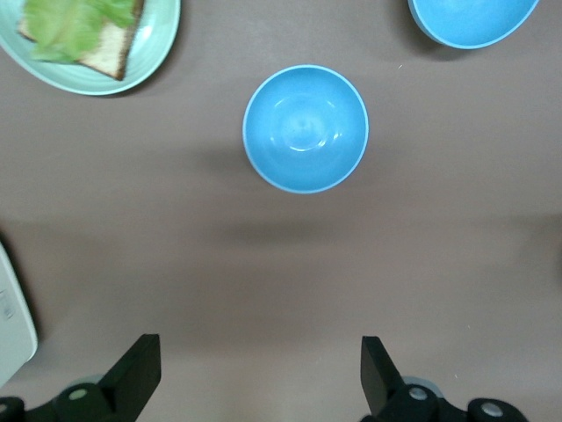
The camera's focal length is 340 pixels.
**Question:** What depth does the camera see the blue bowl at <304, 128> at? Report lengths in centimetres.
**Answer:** approx. 40.2 cm

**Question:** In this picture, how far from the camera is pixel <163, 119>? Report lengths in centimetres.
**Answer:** approx. 40.5 cm

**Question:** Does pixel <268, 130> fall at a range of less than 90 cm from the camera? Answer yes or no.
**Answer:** yes

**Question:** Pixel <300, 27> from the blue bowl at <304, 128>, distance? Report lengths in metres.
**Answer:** approx. 0.111 m

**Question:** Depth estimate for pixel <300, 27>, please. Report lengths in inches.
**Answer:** approx. 14.9 in

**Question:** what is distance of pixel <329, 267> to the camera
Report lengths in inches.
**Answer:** approx. 18.8 in

